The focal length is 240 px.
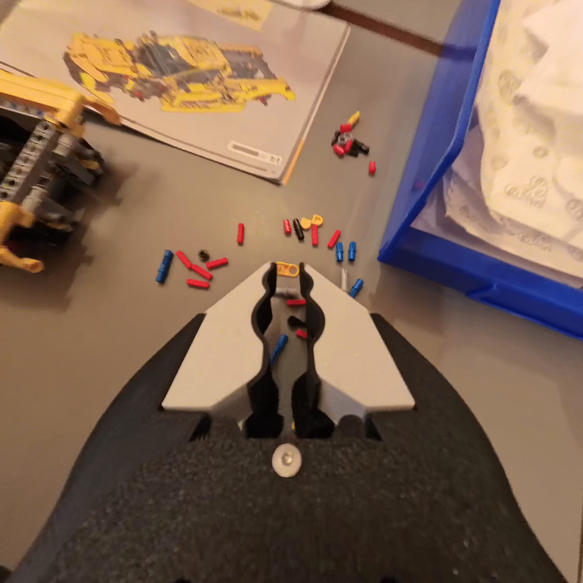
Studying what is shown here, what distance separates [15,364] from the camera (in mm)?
155

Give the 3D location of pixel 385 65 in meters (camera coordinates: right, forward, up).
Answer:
(0.090, 0.235, 0.217)

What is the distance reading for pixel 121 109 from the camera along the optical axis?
198 millimetres

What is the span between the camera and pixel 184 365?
7.4 cm

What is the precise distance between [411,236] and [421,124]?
137mm

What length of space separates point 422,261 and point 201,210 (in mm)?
159

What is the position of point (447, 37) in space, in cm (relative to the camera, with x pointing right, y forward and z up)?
(14.7, 23.1, 24.0)

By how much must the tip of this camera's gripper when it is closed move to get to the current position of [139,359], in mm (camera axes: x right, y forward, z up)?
(-99, 9, -60)

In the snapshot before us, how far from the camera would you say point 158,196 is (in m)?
0.189

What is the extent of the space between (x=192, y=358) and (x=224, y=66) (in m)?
0.267

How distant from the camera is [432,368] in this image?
73 millimetres

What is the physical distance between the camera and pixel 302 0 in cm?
24.2

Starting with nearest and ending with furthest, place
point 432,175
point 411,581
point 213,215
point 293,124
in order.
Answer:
point 411,581 < point 432,175 < point 213,215 < point 293,124

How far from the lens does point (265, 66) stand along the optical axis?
22.3 cm

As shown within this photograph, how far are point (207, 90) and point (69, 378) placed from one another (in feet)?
0.811

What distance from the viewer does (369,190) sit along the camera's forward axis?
0.202 meters

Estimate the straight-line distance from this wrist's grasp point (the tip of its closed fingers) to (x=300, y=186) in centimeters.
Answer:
8.5

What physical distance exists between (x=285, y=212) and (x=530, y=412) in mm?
226

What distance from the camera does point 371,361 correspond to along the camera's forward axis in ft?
0.247

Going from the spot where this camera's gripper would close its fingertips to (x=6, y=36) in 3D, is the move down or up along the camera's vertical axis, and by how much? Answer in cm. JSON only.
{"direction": "up", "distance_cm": 19.0}

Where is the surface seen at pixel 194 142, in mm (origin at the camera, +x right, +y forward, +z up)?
(-79, 201, 122)

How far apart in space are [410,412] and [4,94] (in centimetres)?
26.6

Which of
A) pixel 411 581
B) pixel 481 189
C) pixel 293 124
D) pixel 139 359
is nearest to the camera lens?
pixel 411 581

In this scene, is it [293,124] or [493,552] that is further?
[293,124]

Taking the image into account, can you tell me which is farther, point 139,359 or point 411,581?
point 139,359

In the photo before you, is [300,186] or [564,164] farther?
[300,186]

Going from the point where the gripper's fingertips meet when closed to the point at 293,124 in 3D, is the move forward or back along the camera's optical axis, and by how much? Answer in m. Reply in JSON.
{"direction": "forward", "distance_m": 0.059}
